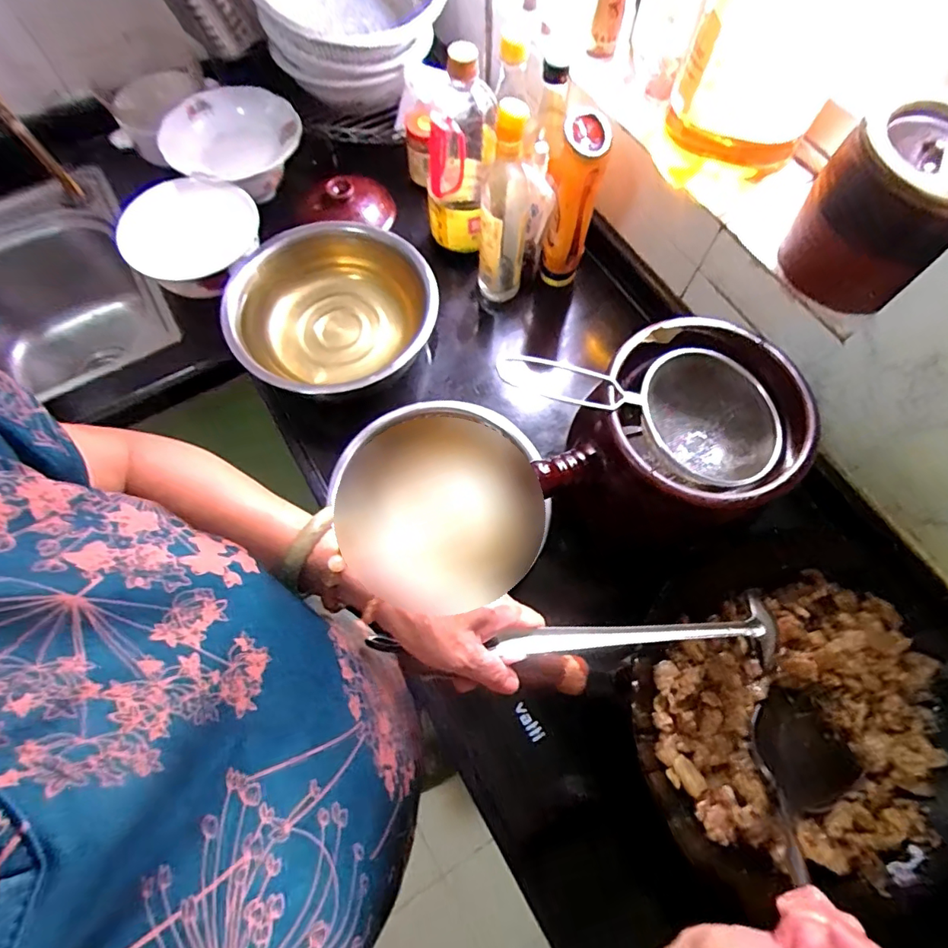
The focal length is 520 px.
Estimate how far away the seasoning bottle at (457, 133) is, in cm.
67.4
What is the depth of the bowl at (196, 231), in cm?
72.0
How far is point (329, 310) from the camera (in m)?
0.635
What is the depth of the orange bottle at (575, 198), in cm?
66.8
